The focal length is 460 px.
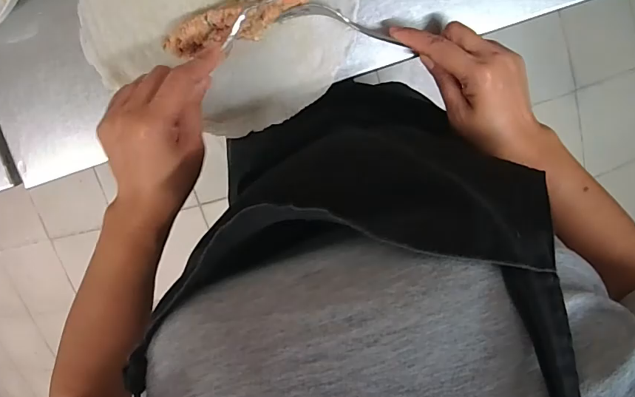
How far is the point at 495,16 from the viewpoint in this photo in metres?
0.370

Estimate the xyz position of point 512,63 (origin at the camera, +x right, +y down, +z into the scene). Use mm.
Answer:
(160, -100, 331)

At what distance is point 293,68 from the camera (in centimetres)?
38.2

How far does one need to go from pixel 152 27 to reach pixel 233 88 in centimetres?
9.4

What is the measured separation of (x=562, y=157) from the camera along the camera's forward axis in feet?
1.128

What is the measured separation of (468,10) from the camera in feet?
1.209

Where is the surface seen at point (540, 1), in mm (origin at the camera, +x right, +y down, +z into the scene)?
(217, -170, 362)

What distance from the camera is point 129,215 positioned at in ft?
1.039

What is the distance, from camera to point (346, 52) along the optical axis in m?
0.381

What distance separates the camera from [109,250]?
323 millimetres

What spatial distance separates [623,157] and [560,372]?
1.492 meters

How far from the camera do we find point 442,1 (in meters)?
0.365

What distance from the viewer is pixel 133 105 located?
29.3 centimetres

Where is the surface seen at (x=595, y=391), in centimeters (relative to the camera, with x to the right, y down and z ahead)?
(12.7, 9.0, 16.4)
